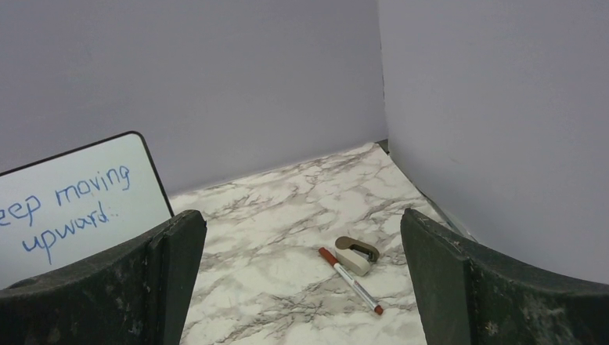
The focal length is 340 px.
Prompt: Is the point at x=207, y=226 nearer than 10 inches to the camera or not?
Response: no

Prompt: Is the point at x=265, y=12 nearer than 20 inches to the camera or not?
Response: no

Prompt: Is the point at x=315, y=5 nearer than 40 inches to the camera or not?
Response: yes

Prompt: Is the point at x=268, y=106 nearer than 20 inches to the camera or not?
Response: no

